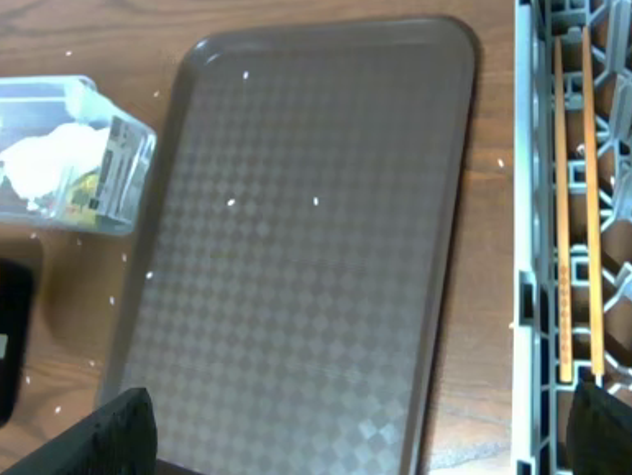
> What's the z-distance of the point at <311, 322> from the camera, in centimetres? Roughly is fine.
Approximately 43cm.
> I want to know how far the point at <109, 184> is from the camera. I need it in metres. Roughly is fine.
Approximately 0.50m.
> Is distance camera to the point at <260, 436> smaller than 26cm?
No.
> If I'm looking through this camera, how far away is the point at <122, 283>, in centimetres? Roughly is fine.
Approximately 53cm.
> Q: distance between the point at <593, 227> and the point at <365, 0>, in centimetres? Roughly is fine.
Approximately 29cm.
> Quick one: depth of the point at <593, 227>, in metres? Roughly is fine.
Approximately 0.33m.
